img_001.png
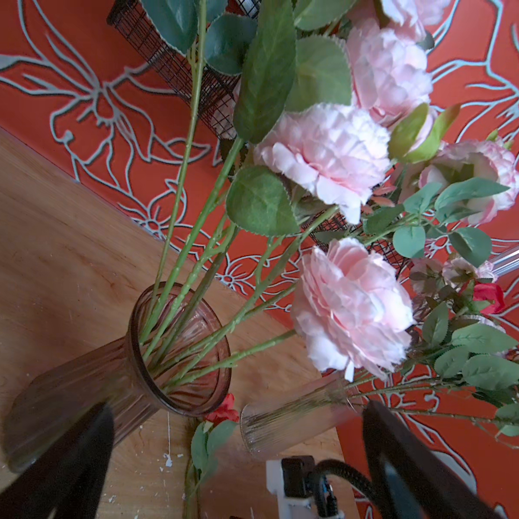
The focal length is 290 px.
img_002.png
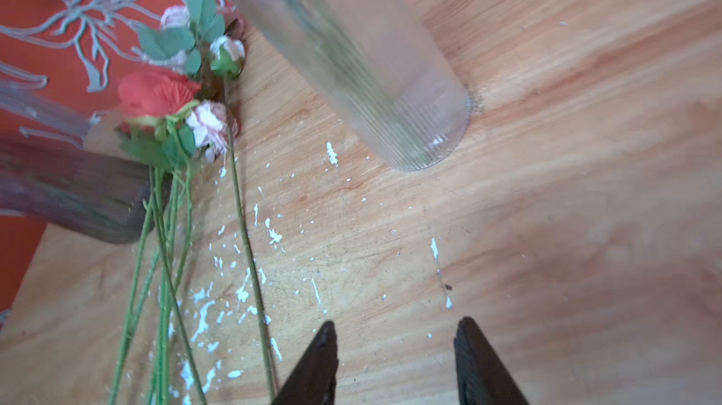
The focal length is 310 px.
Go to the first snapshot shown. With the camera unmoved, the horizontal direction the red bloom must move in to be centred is left.
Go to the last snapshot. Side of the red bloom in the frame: left.
